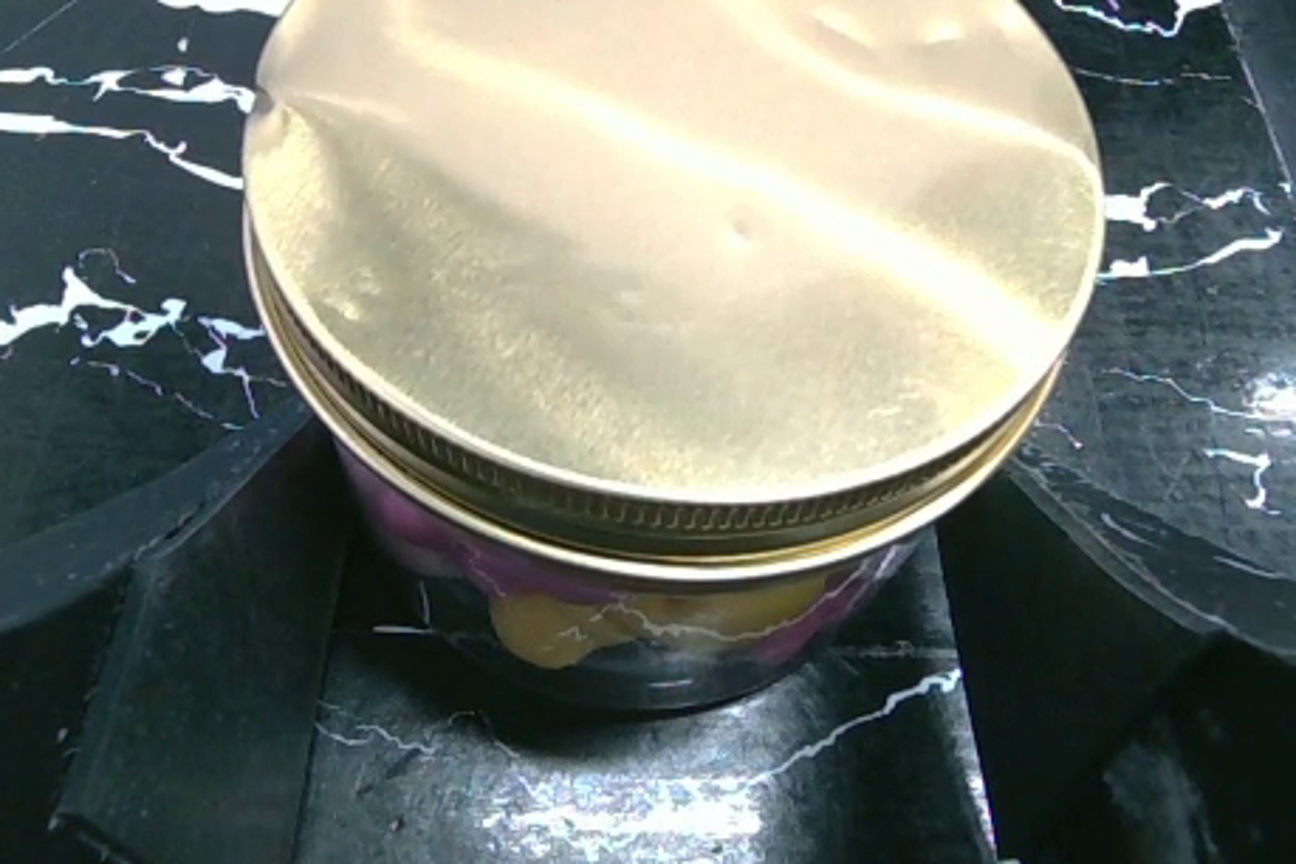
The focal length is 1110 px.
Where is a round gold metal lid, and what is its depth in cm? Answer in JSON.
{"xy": [667, 193], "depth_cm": 9.7}
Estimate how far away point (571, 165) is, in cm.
9.7
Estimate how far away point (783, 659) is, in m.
0.133
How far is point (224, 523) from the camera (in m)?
0.101
